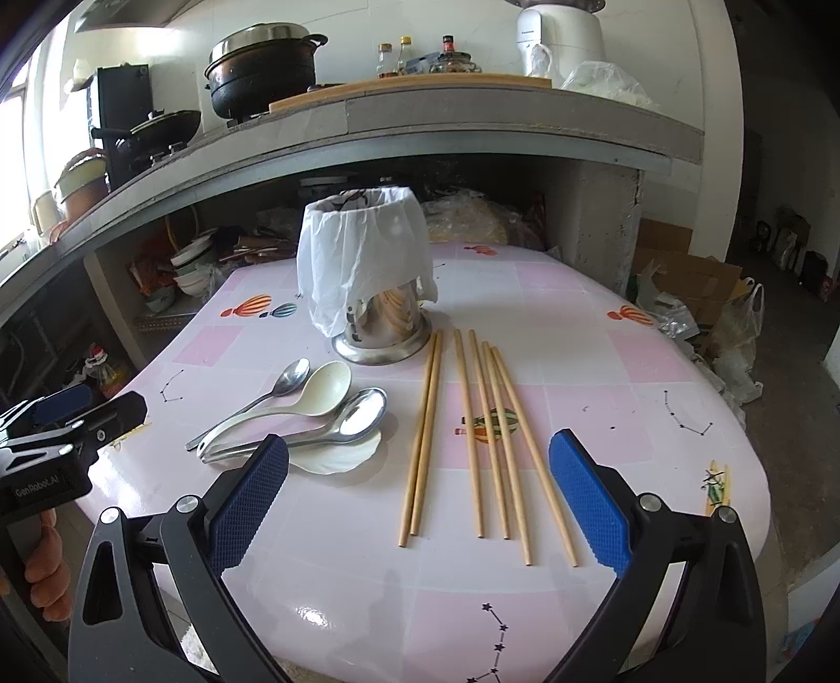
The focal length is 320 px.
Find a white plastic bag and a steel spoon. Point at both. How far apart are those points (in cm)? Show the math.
White plastic bag: at (363, 245), depth ≈ 26.4 cm
Steel spoon: at (295, 373), depth ≈ 33.6 cm
Offset across the image ≈ 14.4 cm
Depth offset = 33.6 − 26.4 = 7.2 cm
Distance = √(offset across the image² + depth offset²) = √(14.4² + 7.2²) = 16.1 cm
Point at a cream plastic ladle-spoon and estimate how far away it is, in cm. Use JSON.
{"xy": [322, 394], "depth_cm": 30.2}
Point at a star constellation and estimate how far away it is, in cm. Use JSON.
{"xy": [488, 608], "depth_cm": 14.7}
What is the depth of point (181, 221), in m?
0.963
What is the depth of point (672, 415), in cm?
24.2
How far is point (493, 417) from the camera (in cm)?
27.4
